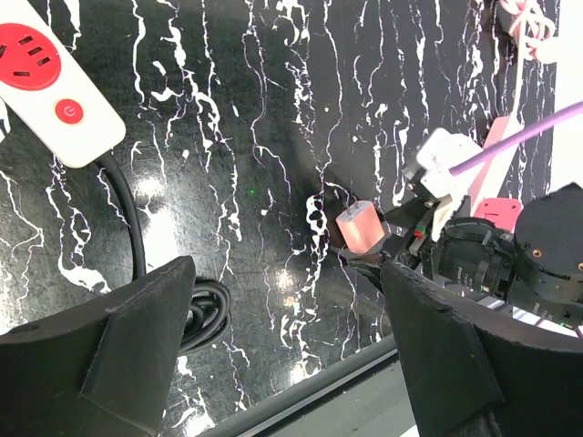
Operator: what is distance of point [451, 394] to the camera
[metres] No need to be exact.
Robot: ~0.09 m
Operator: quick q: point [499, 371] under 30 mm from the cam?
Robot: No
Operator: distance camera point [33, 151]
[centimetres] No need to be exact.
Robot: ~24 cm
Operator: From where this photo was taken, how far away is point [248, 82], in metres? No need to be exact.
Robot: ~0.31 m
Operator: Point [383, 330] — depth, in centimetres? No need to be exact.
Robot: ~46 cm
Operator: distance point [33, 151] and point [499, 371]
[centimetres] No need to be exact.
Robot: ~28 cm
